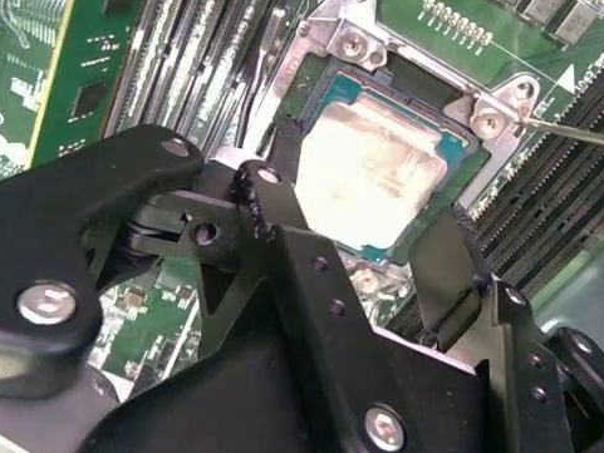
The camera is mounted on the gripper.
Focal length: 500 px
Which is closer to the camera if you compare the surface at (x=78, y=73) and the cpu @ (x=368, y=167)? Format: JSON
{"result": "surface at (x=78, y=73)"}

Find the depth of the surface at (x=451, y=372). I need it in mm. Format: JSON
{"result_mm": 88}

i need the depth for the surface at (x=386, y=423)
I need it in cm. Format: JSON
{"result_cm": 6.3}

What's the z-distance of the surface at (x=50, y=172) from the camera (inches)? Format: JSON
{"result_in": 3.2}

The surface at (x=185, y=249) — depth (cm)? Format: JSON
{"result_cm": 10.2}

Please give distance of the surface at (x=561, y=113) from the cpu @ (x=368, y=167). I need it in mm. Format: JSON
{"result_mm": 61}

